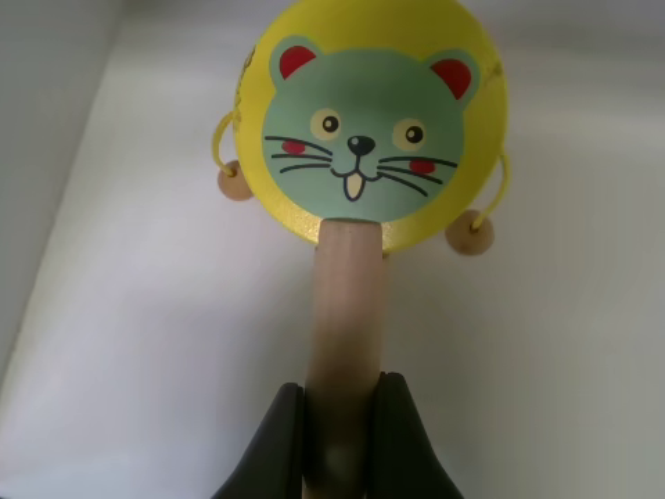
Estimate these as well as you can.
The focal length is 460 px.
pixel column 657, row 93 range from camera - 15.2 cm
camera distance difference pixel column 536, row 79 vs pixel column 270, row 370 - 2.4 cm
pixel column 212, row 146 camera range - 14.8 cm
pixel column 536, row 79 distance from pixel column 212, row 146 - 10.9 cm
